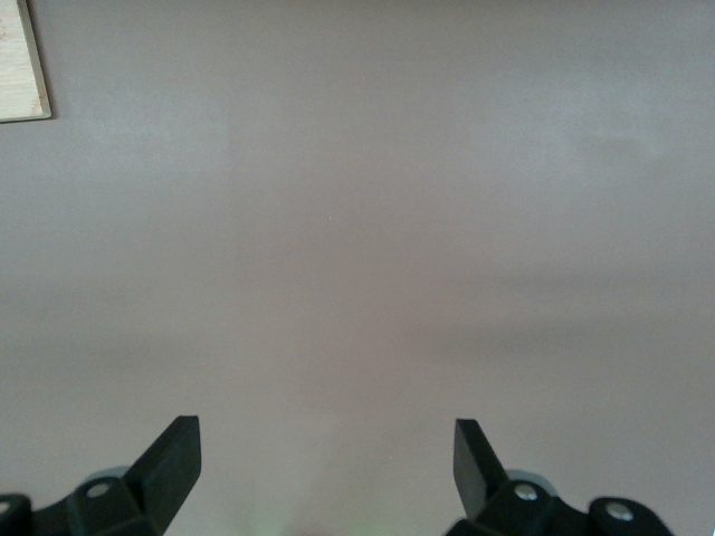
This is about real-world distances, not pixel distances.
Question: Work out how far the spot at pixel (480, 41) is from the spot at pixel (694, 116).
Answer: 300 mm

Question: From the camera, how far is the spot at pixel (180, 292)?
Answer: 596 mm

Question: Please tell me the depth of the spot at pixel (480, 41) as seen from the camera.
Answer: 535 mm

